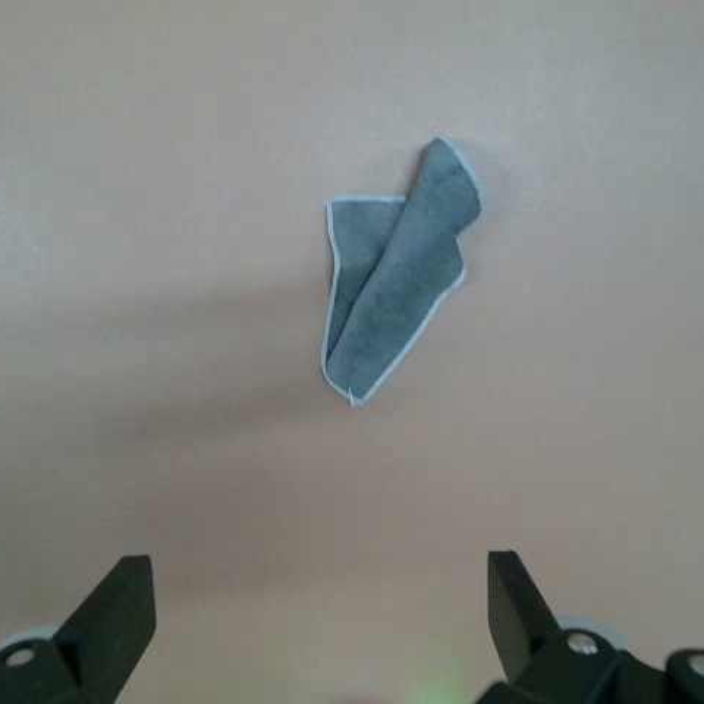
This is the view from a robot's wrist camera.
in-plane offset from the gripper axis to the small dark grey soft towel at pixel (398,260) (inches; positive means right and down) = 1.9, -4.1
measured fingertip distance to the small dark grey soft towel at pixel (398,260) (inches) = 14.8
